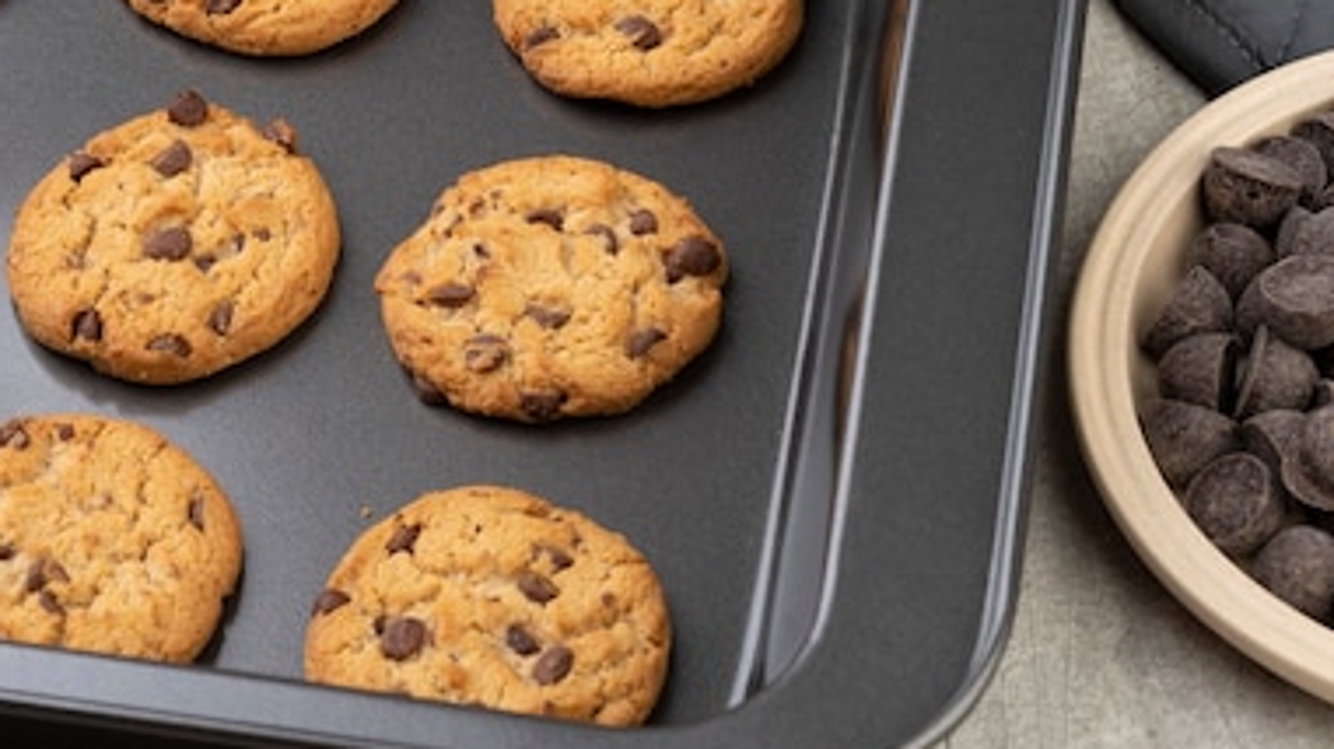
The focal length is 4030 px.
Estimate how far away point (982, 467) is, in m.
0.609
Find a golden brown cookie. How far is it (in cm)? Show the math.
Location: (495, 610)
Opposite edges: (320, 593), (670, 628)
Size in the image = √((670 − 320)² + (628 − 593)²) = 352 px
Real size ≈ 5.6 cm
Depth = focal length × real size ÷ size in the image = 4030 × 5.6 ÷ 352 = 64.1 cm
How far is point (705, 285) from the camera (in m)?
0.685
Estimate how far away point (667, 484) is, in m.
0.673
